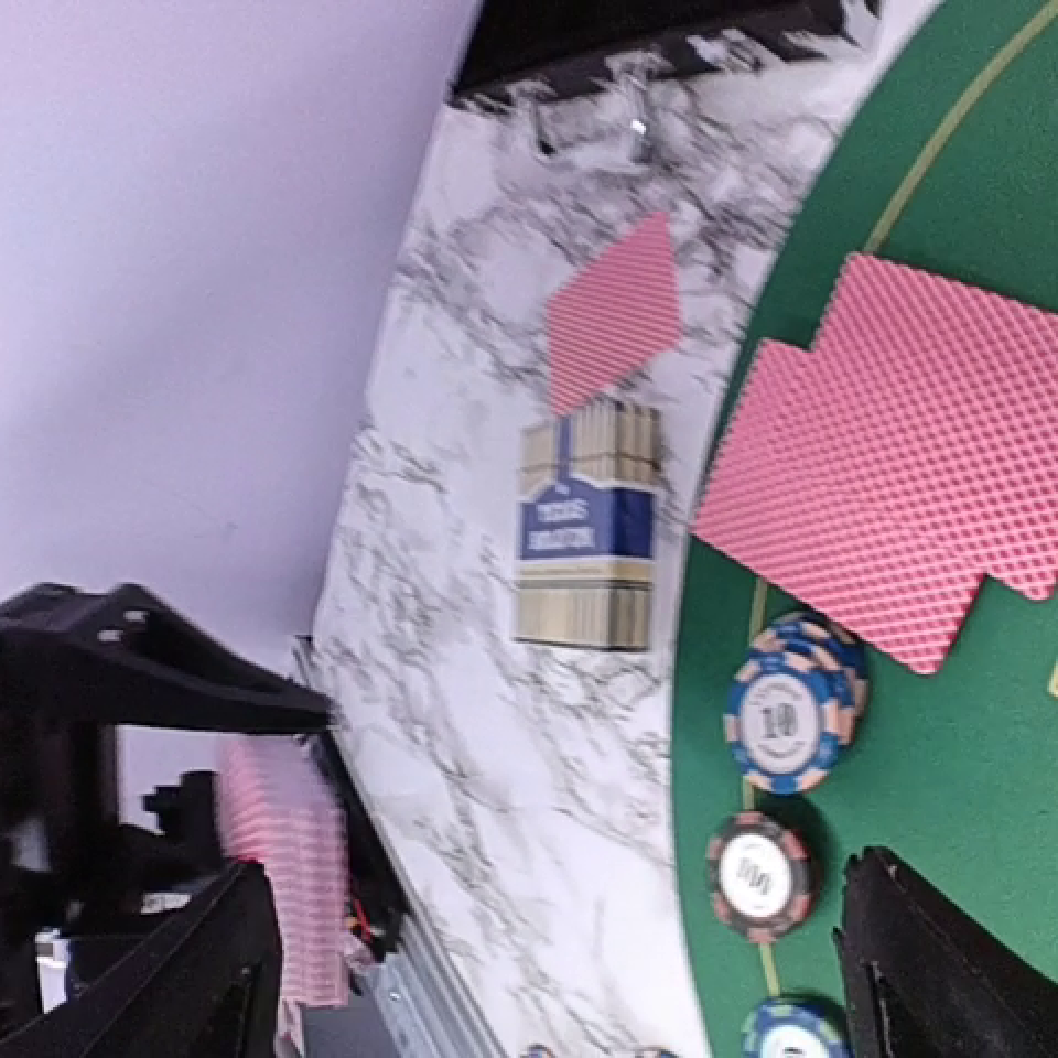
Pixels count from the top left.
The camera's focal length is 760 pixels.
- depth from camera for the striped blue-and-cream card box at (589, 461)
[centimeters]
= 27.9
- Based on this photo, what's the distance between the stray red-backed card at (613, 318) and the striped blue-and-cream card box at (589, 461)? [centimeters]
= 7.0
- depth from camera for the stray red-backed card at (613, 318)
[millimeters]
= 308
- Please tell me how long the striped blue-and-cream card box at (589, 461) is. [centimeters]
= 8.9
